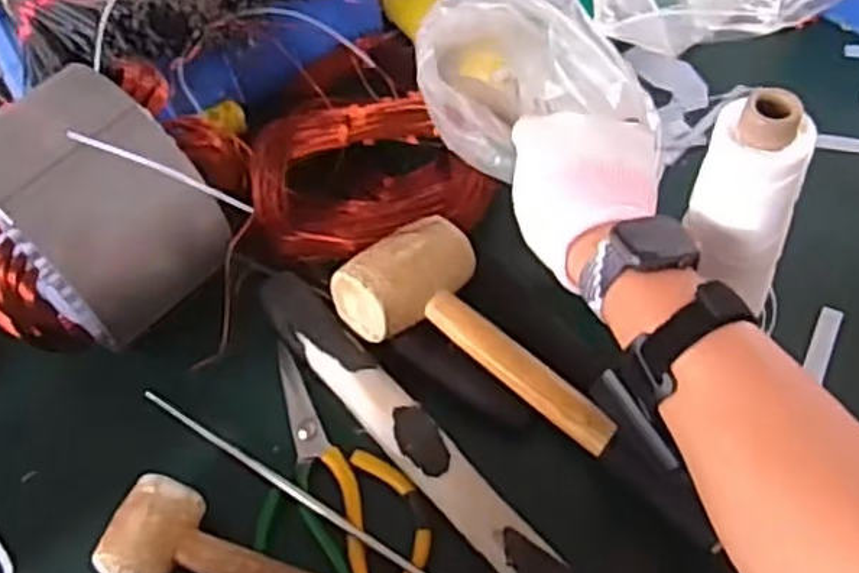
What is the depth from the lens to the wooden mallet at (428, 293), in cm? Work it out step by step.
Edge pixels: (330, 279), (616, 425)
Real span parallel to the image plane ≈ 20.2 cm
Span in the image = sqrt((616 - 330)^2 + (425 - 279)^2) = 321 px
Focal length ≈ 880 px
Distance from the camera = focal length * real span / span in the image = 880 * 20.2 / 321 = 55.4 cm
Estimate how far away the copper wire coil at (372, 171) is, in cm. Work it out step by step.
Edge pixels: (250, 183), (496, 185)
Real span parallel to the image plane ≈ 17.9 cm
Span in the image = sqrt((496 - 250)^2 + (185 - 183)^2) = 246 px
Distance from the camera = focal length * real span / span in the image = 880 * 17.9 / 246 = 64.0 cm
